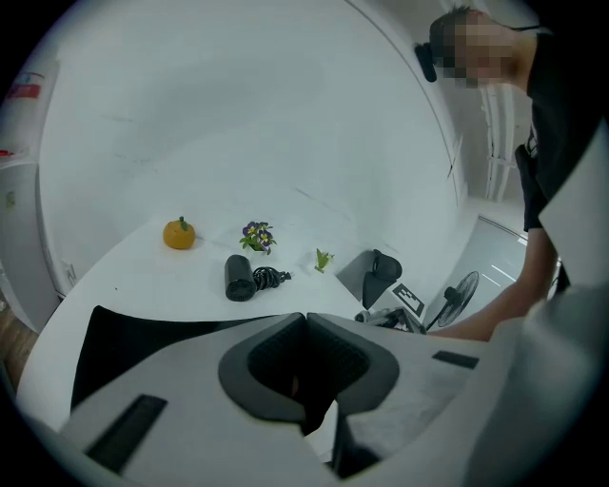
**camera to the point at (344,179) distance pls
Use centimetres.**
59.9 cm

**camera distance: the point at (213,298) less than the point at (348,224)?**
yep

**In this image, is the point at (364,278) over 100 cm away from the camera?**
nope

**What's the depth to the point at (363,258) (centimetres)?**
88.6 cm

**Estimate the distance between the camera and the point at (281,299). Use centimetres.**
41.0 cm

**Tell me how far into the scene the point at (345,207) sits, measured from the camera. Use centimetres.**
66.6 cm

